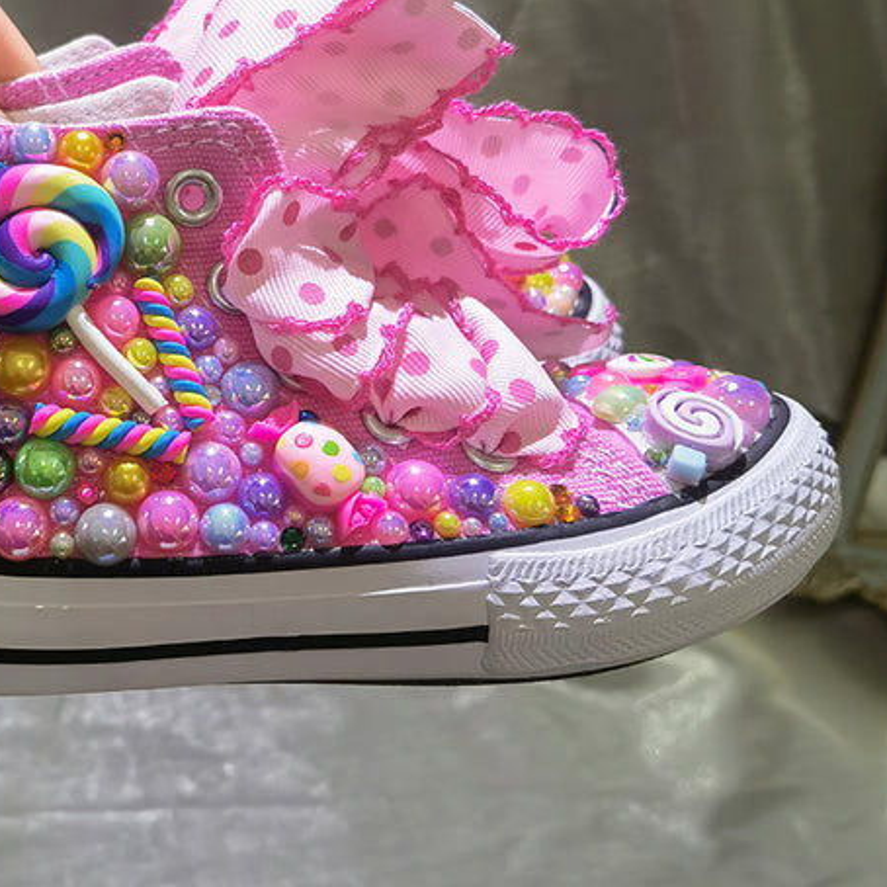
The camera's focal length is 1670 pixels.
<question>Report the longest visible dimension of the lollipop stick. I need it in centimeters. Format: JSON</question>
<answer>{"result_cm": 2}</answer>
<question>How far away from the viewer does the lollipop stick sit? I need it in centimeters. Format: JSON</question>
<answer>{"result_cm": 29}</answer>
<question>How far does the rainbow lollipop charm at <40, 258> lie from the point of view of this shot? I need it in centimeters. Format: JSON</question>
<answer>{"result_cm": 28}</answer>
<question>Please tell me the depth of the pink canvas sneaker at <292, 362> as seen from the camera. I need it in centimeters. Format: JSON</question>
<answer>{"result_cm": 30}</answer>
